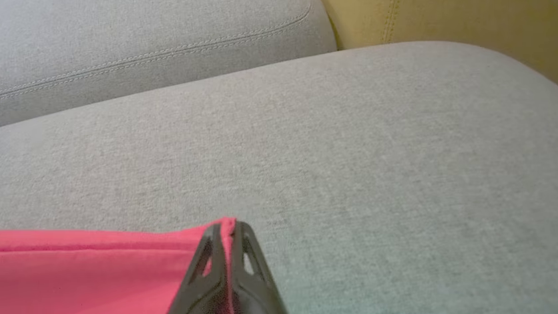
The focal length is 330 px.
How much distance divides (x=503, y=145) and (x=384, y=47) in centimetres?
14.4

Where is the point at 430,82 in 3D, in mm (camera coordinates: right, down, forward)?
(109, -53, 271)

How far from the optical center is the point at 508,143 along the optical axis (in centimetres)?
22.0

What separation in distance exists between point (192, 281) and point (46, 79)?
1.355 feet

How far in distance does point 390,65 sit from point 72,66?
0.348 metres

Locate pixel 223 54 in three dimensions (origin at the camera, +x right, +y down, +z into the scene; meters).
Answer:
(-0.067, -0.120, 0.404)

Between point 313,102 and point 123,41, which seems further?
point 123,41

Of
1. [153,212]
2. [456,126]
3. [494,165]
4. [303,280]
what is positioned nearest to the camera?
[303,280]

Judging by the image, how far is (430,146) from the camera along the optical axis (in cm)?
21.5

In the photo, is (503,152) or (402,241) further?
(503,152)

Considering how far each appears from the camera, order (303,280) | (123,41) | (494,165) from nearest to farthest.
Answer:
(303,280), (494,165), (123,41)

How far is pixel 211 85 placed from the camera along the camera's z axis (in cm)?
28.5

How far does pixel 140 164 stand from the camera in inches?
8.09

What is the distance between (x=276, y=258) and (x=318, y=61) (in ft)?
0.663

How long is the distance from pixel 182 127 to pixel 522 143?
214mm

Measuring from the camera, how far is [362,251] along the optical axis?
0.161m

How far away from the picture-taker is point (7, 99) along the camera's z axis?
367 millimetres

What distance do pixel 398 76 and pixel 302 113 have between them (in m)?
0.088

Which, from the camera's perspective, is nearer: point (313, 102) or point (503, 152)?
point (503, 152)

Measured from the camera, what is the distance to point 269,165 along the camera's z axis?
0.660 feet

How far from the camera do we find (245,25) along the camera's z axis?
16.14 inches

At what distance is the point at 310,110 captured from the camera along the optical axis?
242 millimetres

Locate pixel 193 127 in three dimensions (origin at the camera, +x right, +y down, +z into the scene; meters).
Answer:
(-0.061, -0.021, 0.233)
